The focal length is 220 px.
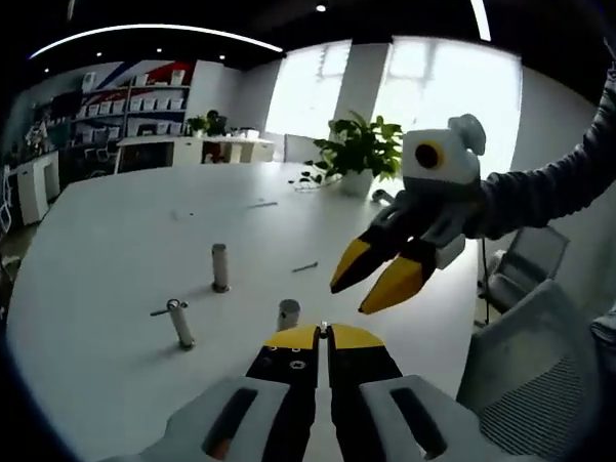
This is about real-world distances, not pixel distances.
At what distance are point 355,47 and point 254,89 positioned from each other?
9.404ft

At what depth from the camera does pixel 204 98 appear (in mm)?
4146

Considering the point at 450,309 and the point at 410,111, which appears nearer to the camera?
the point at 450,309

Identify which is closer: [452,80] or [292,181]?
[292,181]

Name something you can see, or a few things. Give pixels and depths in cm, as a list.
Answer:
- loose cotter pin (304,267): 36.8 cm

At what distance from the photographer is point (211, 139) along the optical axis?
2.818 meters

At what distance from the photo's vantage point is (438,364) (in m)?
0.206

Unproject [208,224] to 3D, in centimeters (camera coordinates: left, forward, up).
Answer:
(21.5, 43.6, 1.3)

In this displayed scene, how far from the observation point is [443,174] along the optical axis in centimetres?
15.3

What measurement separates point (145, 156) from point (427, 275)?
5.150 meters

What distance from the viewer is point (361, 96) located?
2.510m

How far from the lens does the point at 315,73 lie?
3.145 metres

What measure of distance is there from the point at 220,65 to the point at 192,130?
9.697 ft

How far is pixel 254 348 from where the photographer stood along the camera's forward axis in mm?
207

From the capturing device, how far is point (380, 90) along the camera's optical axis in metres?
2.333

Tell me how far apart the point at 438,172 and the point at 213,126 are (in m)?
3.872

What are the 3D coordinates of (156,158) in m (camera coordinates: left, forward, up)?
(3.285, 3.653, 1.549)

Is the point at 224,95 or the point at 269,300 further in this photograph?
the point at 224,95
